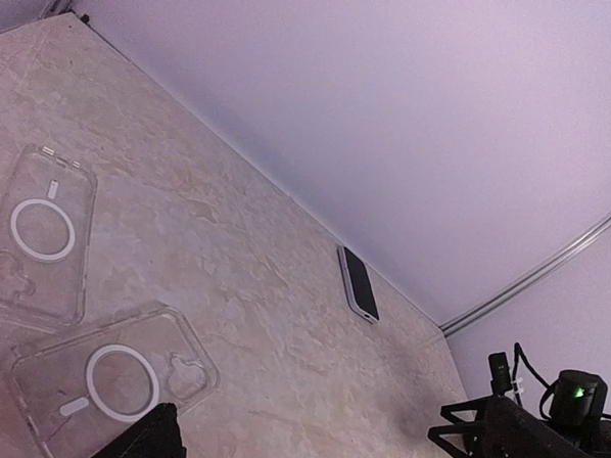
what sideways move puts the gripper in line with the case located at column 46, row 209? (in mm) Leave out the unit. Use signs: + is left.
216
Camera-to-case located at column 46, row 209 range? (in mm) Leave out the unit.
217
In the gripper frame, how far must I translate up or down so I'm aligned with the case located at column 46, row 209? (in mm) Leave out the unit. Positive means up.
17
